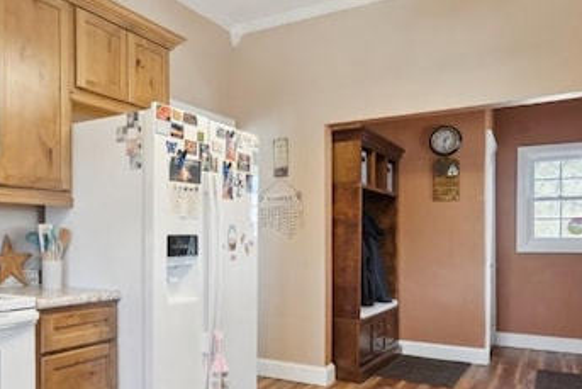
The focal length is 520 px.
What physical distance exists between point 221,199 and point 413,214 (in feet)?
10.1

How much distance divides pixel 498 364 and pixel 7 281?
426 centimetres

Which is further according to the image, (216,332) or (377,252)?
(377,252)

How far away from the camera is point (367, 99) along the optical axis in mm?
3953

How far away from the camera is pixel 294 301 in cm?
409

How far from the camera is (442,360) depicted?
4.91m

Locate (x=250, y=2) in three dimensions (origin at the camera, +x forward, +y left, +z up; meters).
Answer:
(4.09, 0.33, 1.43)

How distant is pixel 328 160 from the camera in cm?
415

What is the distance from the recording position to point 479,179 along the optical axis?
5.06 m

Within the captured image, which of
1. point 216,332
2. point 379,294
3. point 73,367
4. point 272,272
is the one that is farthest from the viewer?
point 379,294

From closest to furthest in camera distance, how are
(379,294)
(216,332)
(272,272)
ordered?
(216,332) < (272,272) < (379,294)

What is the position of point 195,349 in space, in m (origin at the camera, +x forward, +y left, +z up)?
(2.42, 0.46, -0.75)

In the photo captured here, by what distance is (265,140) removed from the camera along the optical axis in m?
4.34

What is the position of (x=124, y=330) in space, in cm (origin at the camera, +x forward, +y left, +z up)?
(226, 76, -62)

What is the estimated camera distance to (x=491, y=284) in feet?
17.0

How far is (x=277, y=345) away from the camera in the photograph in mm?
4112

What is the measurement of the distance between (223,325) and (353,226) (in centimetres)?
182

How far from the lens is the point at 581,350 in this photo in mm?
5428

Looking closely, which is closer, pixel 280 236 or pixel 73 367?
pixel 73 367

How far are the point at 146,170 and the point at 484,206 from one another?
3.65 meters

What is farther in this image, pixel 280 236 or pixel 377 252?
pixel 377 252

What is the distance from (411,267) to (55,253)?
3.74m

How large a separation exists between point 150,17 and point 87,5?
3.15 feet
